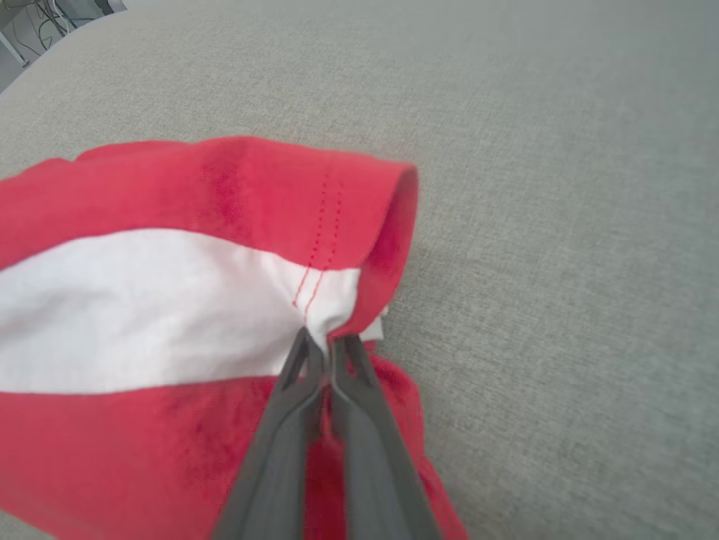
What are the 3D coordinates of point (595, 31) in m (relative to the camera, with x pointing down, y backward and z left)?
(-0.110, -0.186, -0.109)

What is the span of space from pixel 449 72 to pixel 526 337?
0.450ft

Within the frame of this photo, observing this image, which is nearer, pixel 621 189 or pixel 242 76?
pixel 621 189

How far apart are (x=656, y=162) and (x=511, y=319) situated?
79mm

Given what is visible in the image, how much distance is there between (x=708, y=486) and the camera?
0.09 metres

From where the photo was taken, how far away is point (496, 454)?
101 mm

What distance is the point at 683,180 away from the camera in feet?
0.44

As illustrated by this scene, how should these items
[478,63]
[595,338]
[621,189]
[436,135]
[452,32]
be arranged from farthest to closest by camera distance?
1. [452,32]
2. [478,63]
3. [436,135]
4. [621,189]
5. [595,338]

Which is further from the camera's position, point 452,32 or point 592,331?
point 452,32

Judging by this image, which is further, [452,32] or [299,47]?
[299,47]

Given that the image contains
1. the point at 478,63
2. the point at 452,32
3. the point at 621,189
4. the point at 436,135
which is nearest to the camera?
the point at 621,189

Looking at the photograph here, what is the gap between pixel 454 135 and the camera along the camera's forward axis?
16.5cm

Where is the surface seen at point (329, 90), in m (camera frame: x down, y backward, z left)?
(-0.095, -0.203, 0.016)

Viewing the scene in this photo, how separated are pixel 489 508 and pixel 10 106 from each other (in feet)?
1.62

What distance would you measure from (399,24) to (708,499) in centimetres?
24.9

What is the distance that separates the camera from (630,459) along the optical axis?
0.10 meters

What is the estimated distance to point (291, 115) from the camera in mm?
198

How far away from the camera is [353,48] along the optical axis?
0.725 feet

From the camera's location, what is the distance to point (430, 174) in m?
0.16

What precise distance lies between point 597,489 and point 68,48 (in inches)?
21.39

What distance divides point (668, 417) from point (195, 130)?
0.793 feet

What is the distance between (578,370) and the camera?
0.355 feet

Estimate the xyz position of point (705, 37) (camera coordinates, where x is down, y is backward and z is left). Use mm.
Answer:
(-99, -171, -148)
